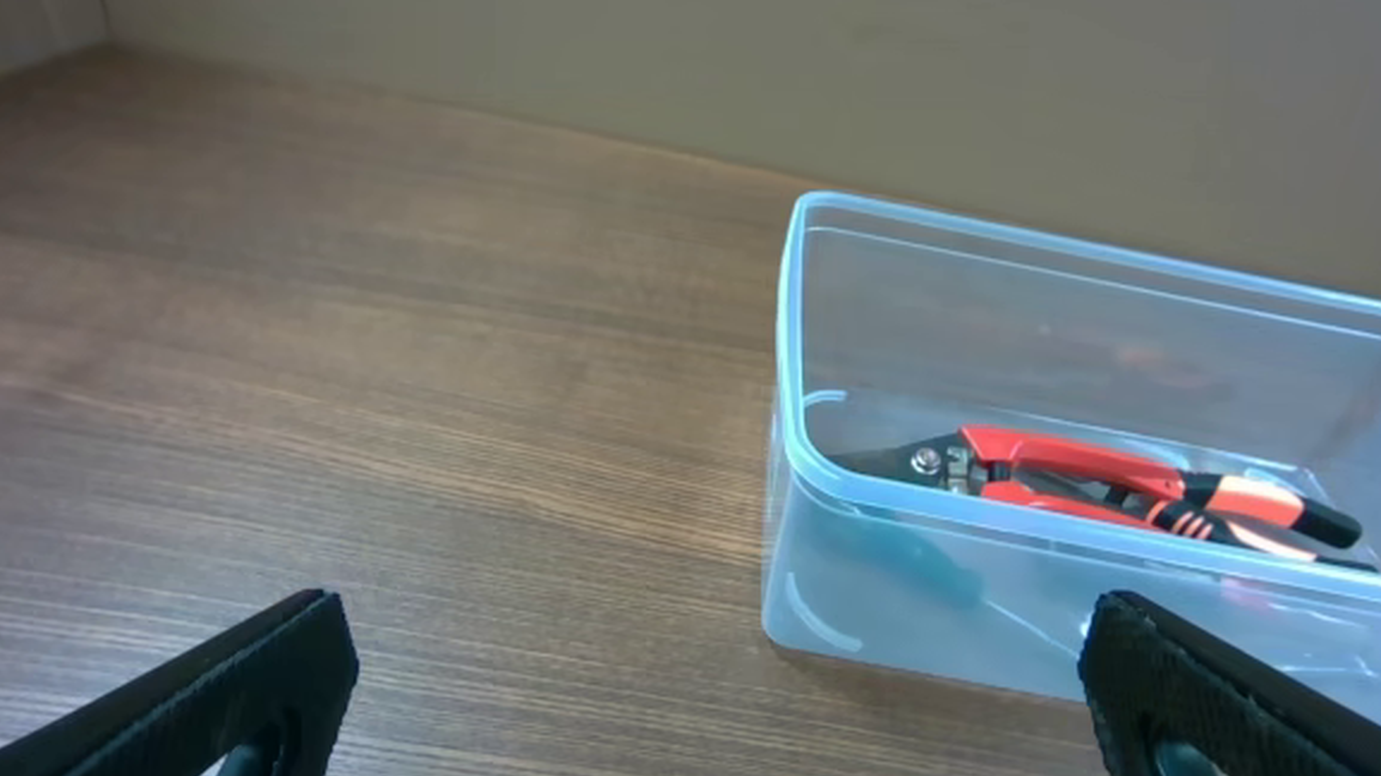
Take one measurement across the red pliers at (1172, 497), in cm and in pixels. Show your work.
Physical size ≈ 21.9 cm
Edge pixels: (910, 445), (1360, 535)
Size in the image = √((1360 − 910)² + (535 − 445)²) = 459 px
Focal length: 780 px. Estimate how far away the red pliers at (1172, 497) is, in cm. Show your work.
Depth = focal length × physical size / size in the image = 780 × 21.9 / 459 = 37.2 cm
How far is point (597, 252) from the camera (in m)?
0.469
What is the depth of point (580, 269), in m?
0.452
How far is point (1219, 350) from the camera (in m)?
0.376
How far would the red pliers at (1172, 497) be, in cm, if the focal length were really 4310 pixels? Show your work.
Depth = focal length × physical size / size in the image = 4310 × 21.9 / 459 = 205.6 cm
